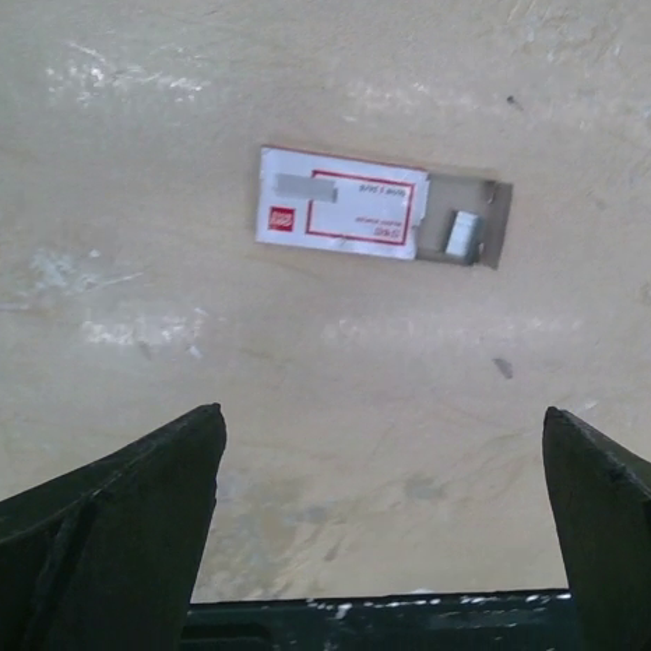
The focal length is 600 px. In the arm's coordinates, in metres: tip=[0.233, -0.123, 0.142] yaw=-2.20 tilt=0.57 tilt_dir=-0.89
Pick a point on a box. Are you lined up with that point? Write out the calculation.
Box: pixel (342, 204)
Where the gripper would land: (348, 289)
Gap right in the picture ≈ -0.002 m
Gap up in the picture ≈ 0.039 m
Picture right, in the arm's axes = (cos(yaw), sin(yaw)) = (cos(-2.20), sin(-2.20)) = (-0.589, -0.808)
Picture up, in the arm's axes = (-sin(yaw), cos(yaw)) = (0.808, -0.589)
Move = gap right * picture right + gap up * picture up = -0.002 * (-0.589, -0.808) + 0.039 * (0.808, -0.589) = (0.033, -0.021) m
Goal = tip + move = (0.233, -0.123) + (0.033, -0.021) = (0.266, -0.144) m
Distance to move = sqrt(0.033^2 + (-0.021)^2) = 0.039 m
Lined up (within 0.02 m)? 0.039 >= 0.02, so no
